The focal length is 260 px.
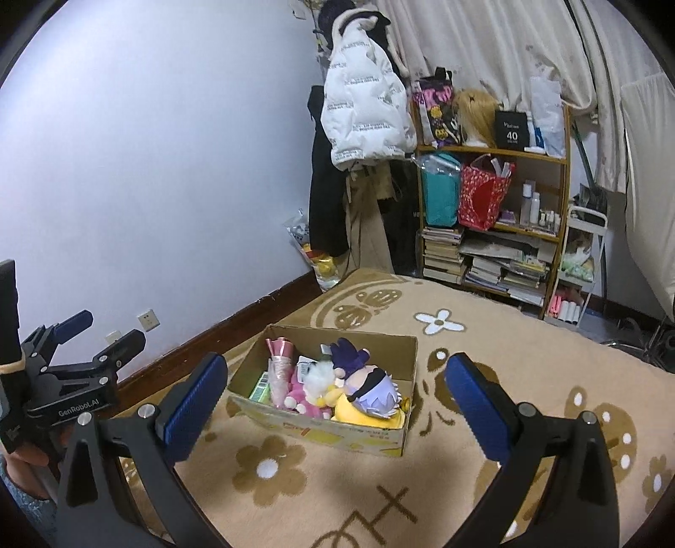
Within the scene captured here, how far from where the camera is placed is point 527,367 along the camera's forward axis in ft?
1.185

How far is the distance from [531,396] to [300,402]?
1.244ft

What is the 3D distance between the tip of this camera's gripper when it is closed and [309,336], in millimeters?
286

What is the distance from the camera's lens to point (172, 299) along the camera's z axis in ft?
3.413

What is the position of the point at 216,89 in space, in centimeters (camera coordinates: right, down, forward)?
(-56.3, -89.2, 87.7)

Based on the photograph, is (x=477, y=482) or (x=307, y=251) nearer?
(x=477, y=482)

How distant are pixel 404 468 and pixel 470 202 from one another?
3.185 ft

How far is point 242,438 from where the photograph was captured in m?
0.344

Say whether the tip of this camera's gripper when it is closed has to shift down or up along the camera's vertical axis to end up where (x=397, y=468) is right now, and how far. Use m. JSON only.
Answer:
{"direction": "down", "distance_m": 0.221}

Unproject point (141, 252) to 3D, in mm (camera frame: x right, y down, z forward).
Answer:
(-848, -117, 890)

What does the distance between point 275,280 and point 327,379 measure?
1116 mm

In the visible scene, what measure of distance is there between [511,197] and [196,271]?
1.517m

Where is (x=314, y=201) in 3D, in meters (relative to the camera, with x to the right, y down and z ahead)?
(-0.104, -0.370, 1.195)

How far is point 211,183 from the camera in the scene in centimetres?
102.9

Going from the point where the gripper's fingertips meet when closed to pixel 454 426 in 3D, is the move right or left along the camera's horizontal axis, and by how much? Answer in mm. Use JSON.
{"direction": "right", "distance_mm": 175}

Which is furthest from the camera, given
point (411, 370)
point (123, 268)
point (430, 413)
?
point (123, 268)

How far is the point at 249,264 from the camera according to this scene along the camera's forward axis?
1.281 metres

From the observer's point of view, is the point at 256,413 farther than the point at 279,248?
No

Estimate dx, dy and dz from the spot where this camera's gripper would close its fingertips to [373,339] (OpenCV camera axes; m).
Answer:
(0.052, 0.050, 0.240)

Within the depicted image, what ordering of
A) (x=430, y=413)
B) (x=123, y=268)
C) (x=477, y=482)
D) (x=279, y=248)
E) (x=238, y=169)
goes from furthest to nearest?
(x=279, y=248), (x=238, y=169), (x=123, y=268), (x=430, y=413), (x=477, y=482)

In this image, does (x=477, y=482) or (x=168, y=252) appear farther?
(x=168, y=252)

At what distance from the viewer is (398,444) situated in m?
0.261

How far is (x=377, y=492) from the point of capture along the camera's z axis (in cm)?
25.4

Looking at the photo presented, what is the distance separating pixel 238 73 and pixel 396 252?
48.93 inches

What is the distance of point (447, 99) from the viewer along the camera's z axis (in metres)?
0.837

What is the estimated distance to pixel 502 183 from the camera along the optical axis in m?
0.802

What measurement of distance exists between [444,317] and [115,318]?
4.192 feet
